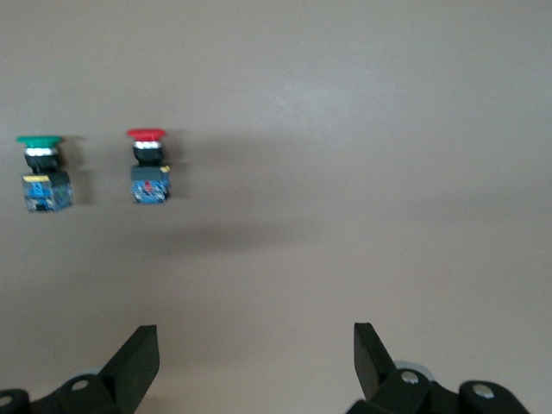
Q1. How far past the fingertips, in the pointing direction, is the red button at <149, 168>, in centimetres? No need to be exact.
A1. ~20 centimetres

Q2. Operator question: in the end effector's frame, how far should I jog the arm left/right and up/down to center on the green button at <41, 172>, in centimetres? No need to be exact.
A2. left by 23 centimetres, up by 8 centimetres

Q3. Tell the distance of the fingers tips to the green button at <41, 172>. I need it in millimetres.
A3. ~310 millimetres

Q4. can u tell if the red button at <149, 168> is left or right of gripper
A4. left

